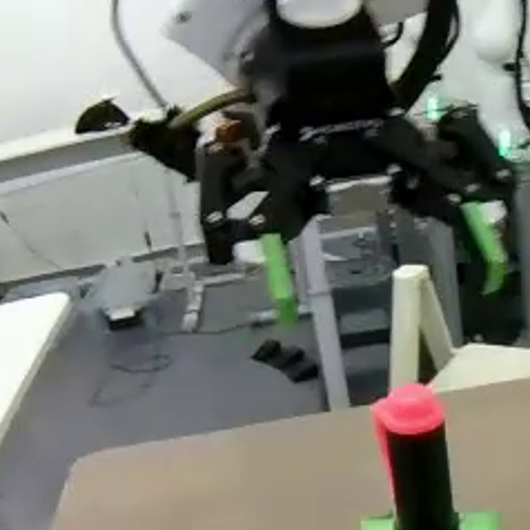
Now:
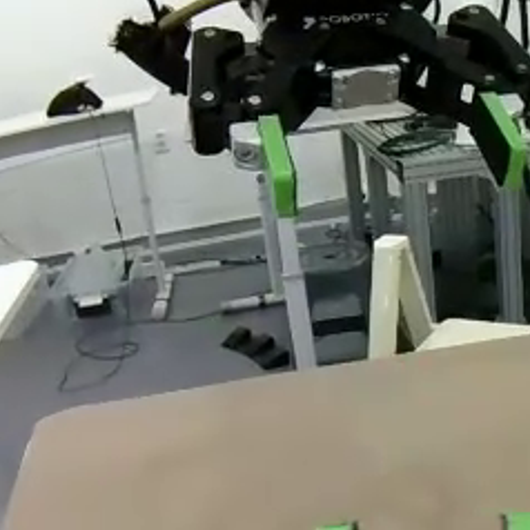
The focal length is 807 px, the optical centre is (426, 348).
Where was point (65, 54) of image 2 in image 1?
[92, 68]
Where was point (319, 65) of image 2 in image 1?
[316, 179]
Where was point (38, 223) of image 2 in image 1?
[69, 235]
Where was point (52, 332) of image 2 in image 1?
[85, 345]
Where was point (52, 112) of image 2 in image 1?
[80, 129]
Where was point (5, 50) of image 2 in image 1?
[32, 66]
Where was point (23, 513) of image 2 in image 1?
out of view
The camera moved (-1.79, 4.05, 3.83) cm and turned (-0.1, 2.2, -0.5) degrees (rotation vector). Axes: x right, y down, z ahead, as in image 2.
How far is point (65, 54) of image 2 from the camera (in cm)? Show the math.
Match in image 1: (92, 68)
Lens distortion: too large to triangulate
Depth by eye ≈ 339.7 cm
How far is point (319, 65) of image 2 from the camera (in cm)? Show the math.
Match in image 1: (316, 179)
Lens distortion: too large to triangulate
Depth by eye ≈ 33.0 cm
